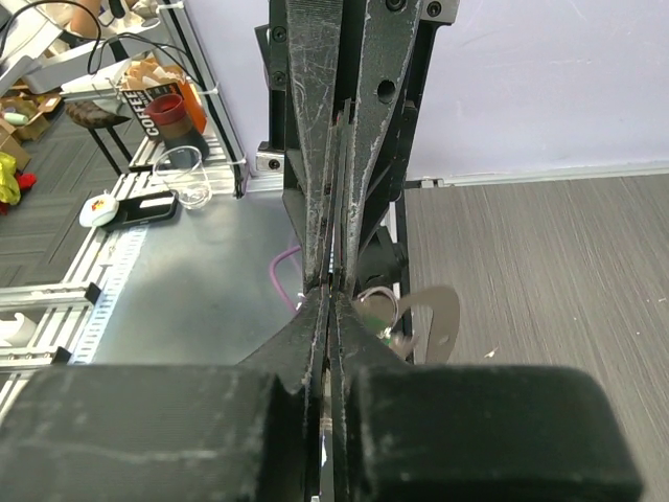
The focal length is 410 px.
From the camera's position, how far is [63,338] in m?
0.644

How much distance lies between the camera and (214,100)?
68.1cm

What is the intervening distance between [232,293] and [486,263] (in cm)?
39.5

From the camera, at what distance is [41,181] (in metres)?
2.333

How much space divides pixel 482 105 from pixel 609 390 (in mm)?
462

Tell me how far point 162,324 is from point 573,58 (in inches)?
29.35

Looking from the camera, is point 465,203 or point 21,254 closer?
point 465,203

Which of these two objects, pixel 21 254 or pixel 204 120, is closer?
pixel 204 120

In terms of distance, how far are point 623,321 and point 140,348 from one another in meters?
0.675

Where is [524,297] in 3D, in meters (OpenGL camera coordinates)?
(0.264, -0.066, -0.571)

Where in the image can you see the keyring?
[378,305]

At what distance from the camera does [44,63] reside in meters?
0.550

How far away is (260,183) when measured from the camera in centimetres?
80.5

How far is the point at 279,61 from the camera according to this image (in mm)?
176

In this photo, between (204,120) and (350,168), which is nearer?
(350,168)

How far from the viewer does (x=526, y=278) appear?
58.8 cm

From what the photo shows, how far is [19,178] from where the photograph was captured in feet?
7.506

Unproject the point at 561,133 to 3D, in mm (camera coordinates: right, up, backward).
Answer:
(396, 205, -712)
